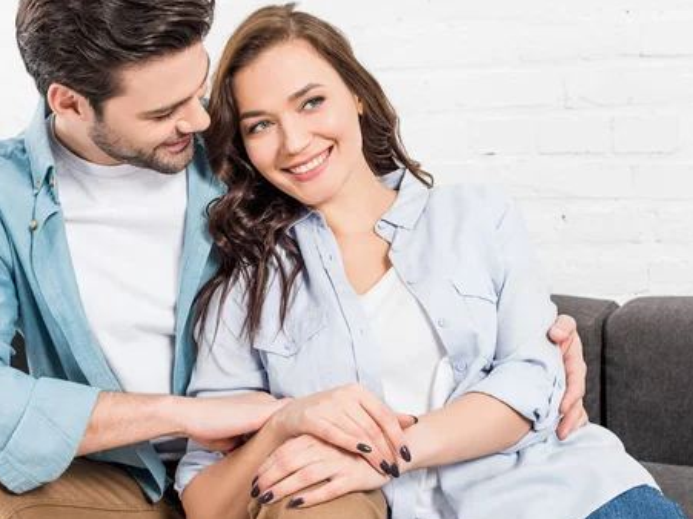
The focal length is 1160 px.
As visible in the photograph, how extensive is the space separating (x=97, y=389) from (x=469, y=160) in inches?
49.2

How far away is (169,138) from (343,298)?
359 mm

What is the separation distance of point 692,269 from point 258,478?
1372 mm

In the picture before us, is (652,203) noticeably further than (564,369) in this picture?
Yes

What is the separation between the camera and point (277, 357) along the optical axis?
1.74 m

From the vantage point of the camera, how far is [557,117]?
8.30 ft

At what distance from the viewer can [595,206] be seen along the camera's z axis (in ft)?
8.39

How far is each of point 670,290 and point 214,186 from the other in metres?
1.18

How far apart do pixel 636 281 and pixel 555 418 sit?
0.94 meters

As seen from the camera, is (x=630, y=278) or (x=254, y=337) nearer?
(x=254, y=337)

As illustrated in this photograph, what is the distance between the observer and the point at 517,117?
101 inches

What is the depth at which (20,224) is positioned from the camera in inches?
69.5

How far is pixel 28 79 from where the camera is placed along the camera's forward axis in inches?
114

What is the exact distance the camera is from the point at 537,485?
1652 mm

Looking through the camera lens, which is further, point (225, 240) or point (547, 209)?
point (547, 209)

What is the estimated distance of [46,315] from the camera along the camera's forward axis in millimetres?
1770

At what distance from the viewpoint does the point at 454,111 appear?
2.60 metres

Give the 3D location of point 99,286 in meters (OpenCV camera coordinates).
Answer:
(-0.38, 0.04, 1.80)

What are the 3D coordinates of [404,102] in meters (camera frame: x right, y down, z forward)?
(0.13, -0.36, 2.64)

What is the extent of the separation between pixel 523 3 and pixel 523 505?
127 cm

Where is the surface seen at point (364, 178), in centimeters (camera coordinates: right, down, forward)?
(3, -13, 188)
